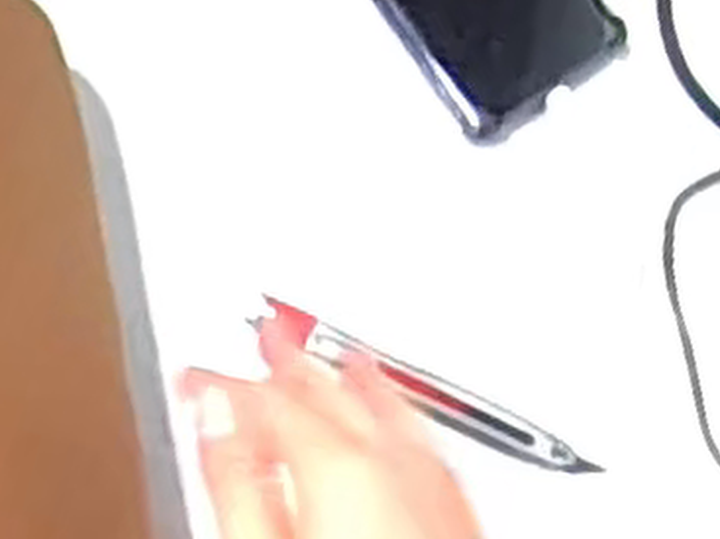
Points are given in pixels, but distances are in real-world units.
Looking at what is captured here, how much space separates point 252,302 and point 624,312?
0.495ft

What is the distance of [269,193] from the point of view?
1.998 ft

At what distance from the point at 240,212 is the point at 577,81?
14.8 cm

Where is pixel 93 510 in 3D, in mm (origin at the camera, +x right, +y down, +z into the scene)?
(-81, 74, 463)

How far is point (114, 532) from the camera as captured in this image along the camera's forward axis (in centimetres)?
47.6

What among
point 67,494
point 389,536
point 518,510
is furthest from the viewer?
point 518,510

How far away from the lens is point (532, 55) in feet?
1.99

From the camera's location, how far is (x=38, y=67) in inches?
20.13

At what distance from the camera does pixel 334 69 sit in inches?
24.34

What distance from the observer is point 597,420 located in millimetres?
606

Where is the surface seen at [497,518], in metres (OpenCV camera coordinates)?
(0.055, 0.099, 0.598)

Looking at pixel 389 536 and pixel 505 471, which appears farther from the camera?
pixel 505 471

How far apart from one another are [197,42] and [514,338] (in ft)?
0.57

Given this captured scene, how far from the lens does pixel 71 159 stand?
0.52 meters

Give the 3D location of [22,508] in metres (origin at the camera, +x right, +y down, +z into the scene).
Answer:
(-0.093, 0.066, 0.418)

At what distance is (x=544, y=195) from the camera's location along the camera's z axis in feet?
2.03

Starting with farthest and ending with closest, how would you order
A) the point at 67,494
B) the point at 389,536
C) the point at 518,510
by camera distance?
the point at 518,510 → the point at 67,494 → the point at 389,536

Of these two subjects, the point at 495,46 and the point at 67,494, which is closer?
the point at 67,494

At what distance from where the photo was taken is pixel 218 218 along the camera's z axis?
0.60 meters

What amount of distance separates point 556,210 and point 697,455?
11.5cm

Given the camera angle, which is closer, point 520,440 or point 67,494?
point 67,494

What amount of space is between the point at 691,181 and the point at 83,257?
0.835 ft
